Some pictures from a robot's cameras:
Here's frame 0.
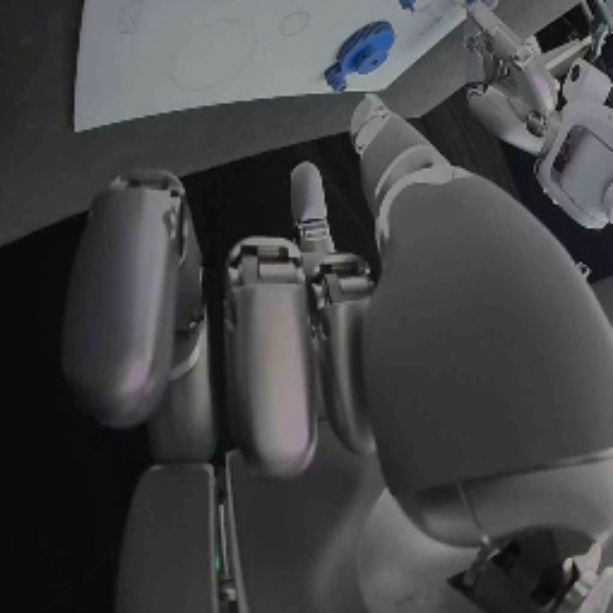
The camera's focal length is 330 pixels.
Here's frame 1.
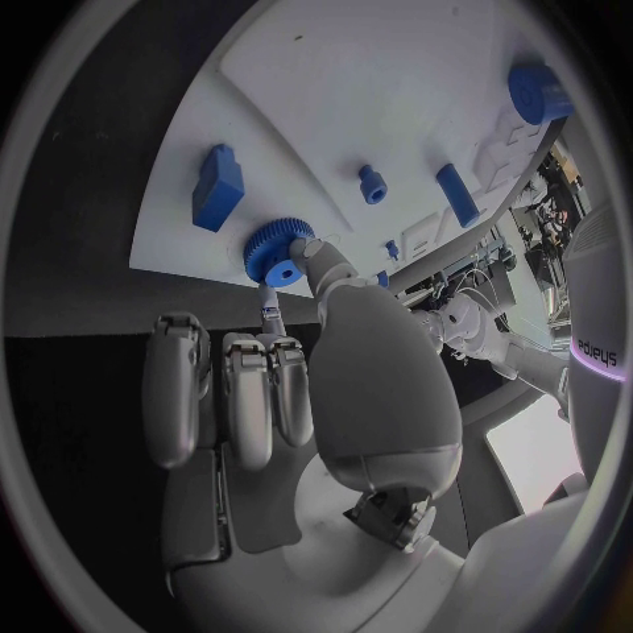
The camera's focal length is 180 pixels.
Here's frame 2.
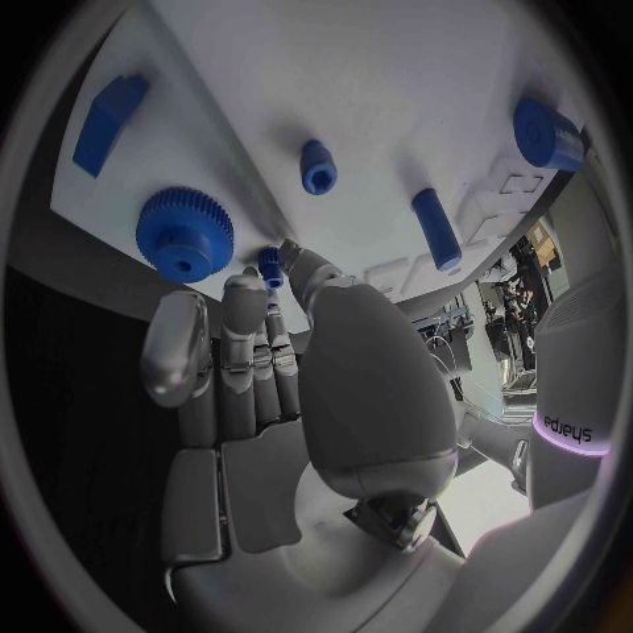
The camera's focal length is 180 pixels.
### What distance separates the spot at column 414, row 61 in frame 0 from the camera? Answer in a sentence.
The distance from the camera to the spot at column 414, row 61 in frame 0 is 371mm.

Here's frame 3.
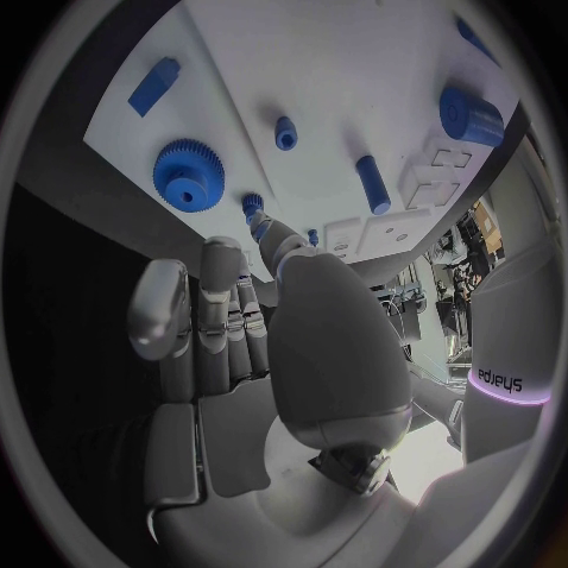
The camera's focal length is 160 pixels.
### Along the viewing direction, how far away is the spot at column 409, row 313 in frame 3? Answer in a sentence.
The estimated depth of the spot at column 409, row 313 in frame 3 from the camera is 1344mm.

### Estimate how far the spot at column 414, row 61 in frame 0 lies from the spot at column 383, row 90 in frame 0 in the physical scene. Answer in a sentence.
The 3D distance between the spot at column 383, row 90 in frame 0 and the spot at column 414, row 61 in frame 0 comes to 68mm.

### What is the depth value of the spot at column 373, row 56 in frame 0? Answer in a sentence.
The depth at the spot at column 373, row 56 in frame 0 is 260mm.

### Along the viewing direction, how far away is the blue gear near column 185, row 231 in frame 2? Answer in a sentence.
The camera's distance to the blue gear near column 185, row 231 in frame 2 comes out to 75mm.

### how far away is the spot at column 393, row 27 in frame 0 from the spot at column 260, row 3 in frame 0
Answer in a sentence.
The distance separating the spot at column 260, row 3 in frame 0 and the spot at column 393, row 27 in frame 0 is roughly 169mm.

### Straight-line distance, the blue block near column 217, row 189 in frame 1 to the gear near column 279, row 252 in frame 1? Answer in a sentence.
A string stretched from the blue block near column 217, row 189 in frame 1 to the gear near column 279, row 252 in frame 1 would measure 75mm.

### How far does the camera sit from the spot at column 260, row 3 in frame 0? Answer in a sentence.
Seen from the camera, the spot at column 260, row 3 in frame 0 lies at a depth of 164mm.

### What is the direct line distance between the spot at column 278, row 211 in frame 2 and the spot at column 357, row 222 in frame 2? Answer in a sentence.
The spot at column 278, row 211 in frame 2 and the spot at column 357, row 222 in frame 2 are 50mm apart.

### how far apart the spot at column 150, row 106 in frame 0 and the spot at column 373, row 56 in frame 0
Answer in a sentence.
The vector from the spot at column 150, row 106 in frame 0 to the spot at column 373, row 56 in frame 0 has a length of 201mm.

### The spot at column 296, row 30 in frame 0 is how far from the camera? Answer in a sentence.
The depth of the spot at column 296, row 30 in frame 0 is 207mm.

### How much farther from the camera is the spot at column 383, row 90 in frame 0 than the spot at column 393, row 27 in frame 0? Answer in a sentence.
The extra depth of the spot at column 383, row 90 in frame 0 over the spot at column 393, row 27 in frame 0 is 169mm.

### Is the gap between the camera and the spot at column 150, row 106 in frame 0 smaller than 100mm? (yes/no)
No.

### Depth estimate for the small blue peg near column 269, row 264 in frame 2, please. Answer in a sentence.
The small blue peg near column 269, row 264 in frame 2 appears at a camera distance of 123mm.

